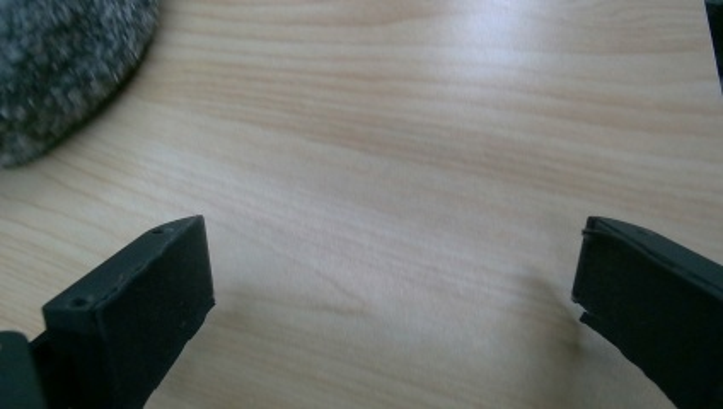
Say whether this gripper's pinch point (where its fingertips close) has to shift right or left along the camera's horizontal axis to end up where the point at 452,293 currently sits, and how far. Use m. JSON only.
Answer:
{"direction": "right", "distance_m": 0.019}

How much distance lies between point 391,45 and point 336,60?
0.025m

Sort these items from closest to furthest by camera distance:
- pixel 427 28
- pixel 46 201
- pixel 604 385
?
pixel 604 385, pixel 46 201, pixel 427 28

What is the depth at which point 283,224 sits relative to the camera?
126mm

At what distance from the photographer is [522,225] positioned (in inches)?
4.81

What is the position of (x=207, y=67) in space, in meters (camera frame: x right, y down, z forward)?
(-0.067, -0.060, 0.162)

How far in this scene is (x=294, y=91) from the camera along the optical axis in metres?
0.153

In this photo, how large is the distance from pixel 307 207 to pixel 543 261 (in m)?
0.079

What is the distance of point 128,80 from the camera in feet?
0.530

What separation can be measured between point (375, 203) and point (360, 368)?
0.053m

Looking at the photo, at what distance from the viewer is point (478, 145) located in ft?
0.450

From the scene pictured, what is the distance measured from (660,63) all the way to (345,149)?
132 millimetres

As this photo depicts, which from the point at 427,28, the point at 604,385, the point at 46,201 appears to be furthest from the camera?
the point at 427,28

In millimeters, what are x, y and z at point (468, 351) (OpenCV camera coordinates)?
(31, 42, 106)

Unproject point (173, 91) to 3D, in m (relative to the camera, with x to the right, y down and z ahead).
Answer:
(-0.080, -0.048, 0.157)

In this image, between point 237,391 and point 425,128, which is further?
point 425,128

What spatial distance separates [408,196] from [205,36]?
0.407ft

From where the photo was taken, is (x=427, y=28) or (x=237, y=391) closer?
(x=237, y=391)

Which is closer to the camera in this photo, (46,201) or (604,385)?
(604,385)

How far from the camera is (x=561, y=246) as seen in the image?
0.390 ft

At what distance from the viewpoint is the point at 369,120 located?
0.145 m

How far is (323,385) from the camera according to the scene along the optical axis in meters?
0.104

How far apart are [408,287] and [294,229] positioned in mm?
42

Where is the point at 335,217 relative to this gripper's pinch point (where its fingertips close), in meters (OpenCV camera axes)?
(-0.017, -0.002, 0.014)

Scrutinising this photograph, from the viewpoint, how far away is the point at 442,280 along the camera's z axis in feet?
0.379

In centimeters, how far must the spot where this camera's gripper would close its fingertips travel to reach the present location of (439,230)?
2.0

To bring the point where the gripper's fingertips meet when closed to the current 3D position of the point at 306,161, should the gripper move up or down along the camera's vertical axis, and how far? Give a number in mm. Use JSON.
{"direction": "up", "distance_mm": 23}
